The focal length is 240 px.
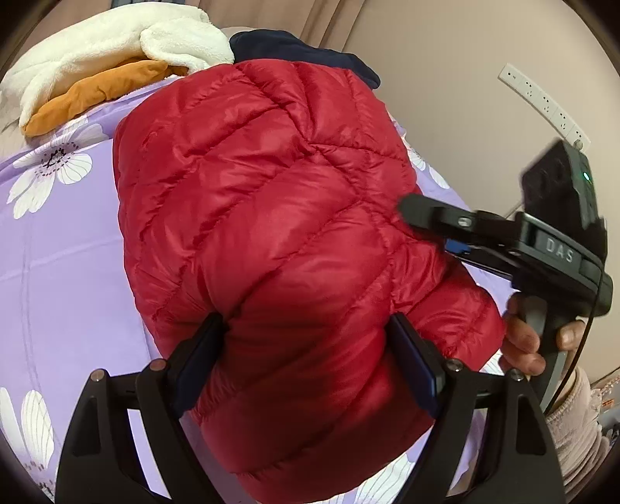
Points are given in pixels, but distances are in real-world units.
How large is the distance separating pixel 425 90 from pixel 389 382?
1063 millimetres

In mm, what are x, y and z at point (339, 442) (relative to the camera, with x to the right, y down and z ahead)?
(13, 79, 77)

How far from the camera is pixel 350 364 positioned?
0.280ft

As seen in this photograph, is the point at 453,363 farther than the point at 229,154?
No

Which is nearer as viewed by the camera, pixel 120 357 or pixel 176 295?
pixel 176 295

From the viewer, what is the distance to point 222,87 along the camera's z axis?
10.0 cm

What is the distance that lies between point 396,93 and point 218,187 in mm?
1097

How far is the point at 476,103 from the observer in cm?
57.4

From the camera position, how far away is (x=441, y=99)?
0.681 m

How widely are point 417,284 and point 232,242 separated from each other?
9.4 cm

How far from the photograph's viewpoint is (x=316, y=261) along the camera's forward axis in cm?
8.8

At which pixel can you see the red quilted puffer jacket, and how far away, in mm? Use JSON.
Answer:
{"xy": [271, 232], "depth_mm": 88}

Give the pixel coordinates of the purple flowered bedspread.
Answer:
[58, 252]

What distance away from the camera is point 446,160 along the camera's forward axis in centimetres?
77.8

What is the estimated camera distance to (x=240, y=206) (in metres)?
0.092

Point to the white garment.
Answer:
[116,35]

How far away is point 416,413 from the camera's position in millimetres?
78

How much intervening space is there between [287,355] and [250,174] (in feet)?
0.243

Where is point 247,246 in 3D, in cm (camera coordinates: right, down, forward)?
(-2.3, -0.3, 8.8)
